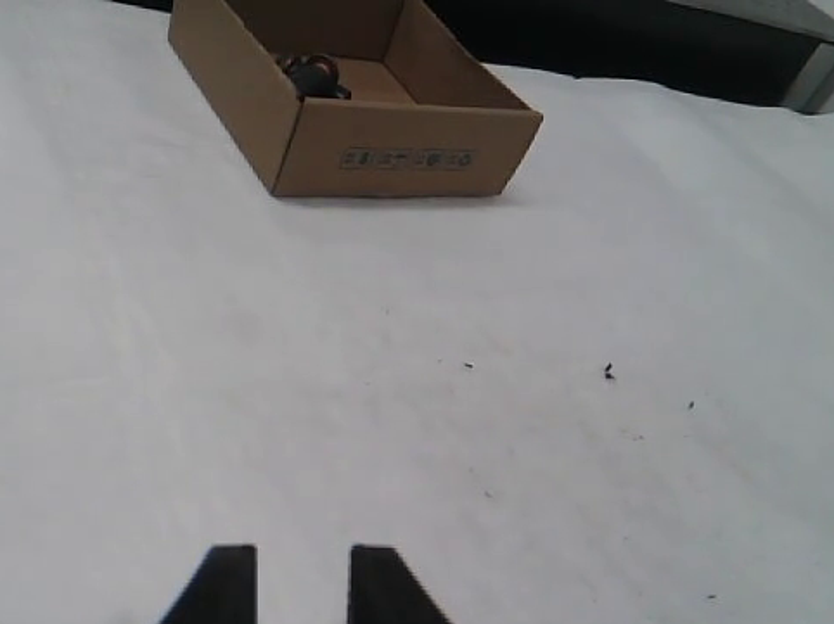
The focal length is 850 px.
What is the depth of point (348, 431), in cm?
31.2
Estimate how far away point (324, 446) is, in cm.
30.3
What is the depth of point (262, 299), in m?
0.35
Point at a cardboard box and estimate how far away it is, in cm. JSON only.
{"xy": [431, 125], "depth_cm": 41.4}
